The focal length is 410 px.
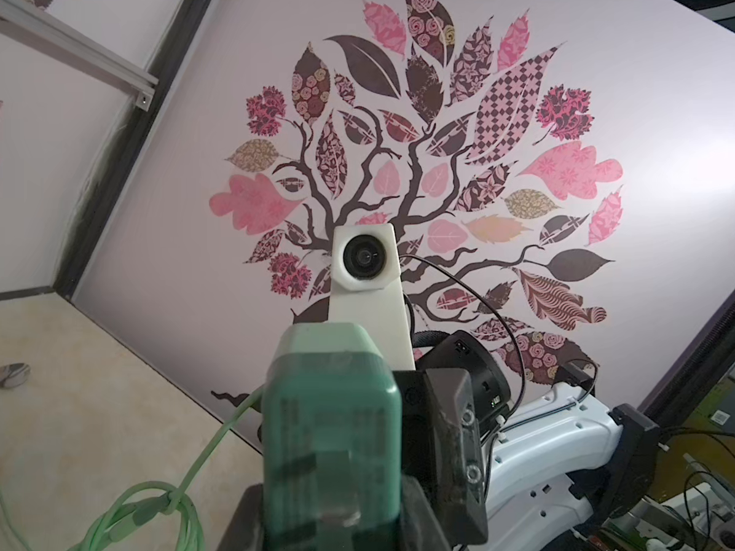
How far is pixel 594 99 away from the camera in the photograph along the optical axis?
0.734 meters

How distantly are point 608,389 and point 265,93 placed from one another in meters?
0.804

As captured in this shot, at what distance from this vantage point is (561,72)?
73.6cm

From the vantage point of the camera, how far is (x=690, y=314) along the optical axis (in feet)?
2.456

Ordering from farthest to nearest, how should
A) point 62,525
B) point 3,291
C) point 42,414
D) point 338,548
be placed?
point 3,291 > point 42,414 > point 62,525 > point 338,548

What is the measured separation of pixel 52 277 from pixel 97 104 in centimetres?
35.0

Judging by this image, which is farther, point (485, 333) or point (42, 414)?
point (485, 333)

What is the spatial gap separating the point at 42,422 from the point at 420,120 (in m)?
0.738

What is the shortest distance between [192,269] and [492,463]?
68.3 cm

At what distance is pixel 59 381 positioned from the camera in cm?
58.1

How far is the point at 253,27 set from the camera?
0.776m

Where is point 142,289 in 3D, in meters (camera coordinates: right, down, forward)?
(-0.485, 0.027, 0.832)

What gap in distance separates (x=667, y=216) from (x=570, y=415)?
50.3cm

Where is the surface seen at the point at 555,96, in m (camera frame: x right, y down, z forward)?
(0.312, -0.284, 0.740)

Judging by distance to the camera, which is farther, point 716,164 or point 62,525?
point 716,164

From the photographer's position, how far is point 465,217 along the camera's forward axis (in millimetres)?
770

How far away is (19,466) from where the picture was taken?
1.443ft

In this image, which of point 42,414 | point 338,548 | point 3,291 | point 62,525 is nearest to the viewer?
point 338,548

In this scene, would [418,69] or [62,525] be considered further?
[418,69]

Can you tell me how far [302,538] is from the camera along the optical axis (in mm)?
71

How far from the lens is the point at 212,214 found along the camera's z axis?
80.9 cm

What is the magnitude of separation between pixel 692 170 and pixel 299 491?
86.8 centimetres

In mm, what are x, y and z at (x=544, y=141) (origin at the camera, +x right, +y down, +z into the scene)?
(297, -216, 748)
